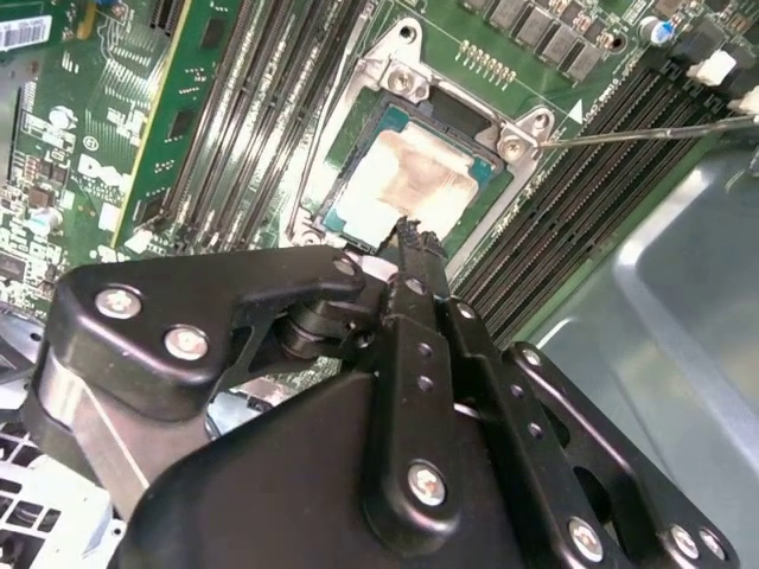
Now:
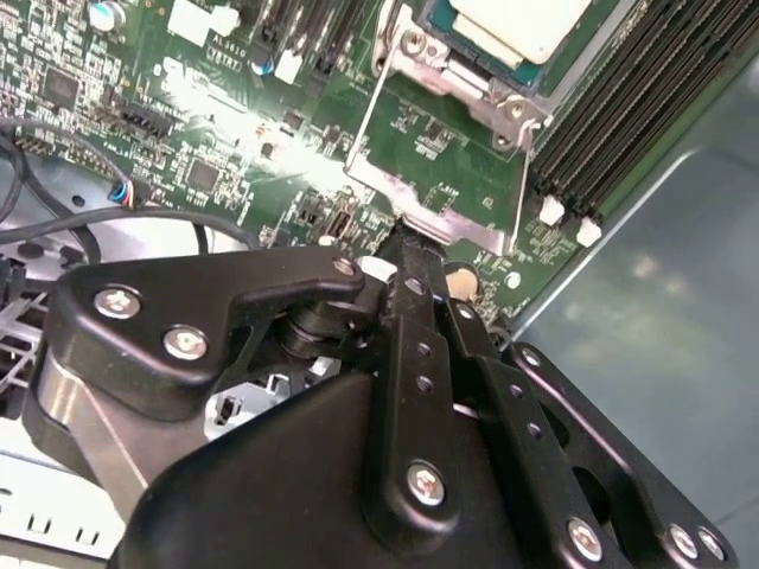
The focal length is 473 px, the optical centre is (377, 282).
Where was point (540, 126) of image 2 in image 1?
hidden
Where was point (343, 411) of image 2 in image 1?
on the gripper
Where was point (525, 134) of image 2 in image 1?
hidden
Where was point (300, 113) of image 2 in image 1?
hidden
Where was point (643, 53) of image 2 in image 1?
[518, 245]
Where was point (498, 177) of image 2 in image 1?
hidden
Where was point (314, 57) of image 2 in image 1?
hidden
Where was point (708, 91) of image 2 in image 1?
[580, 272]
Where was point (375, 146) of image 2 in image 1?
hidden
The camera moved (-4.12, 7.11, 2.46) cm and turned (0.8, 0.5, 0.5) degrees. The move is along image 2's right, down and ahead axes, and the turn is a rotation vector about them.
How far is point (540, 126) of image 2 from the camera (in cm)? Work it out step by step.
In image 1: hidden, so can't triangulate
Depth by eye ≈ 18.2 cm
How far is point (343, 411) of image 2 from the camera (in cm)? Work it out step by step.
In image 1: it moves with the camera, so can't triangulate
Depth by eye ≈ 7.6 cm
